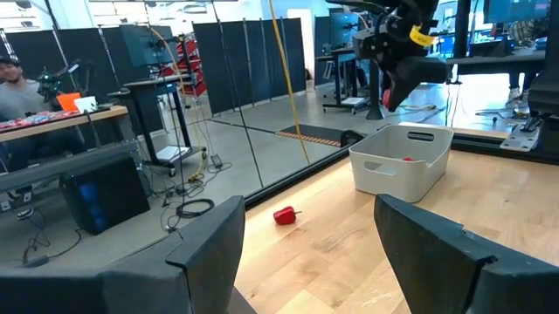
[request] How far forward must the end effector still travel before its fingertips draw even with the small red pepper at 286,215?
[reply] Looks like 12.6 in.
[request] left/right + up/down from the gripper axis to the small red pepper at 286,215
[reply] You'd move 0.2 in to the left and 7.7 in down.
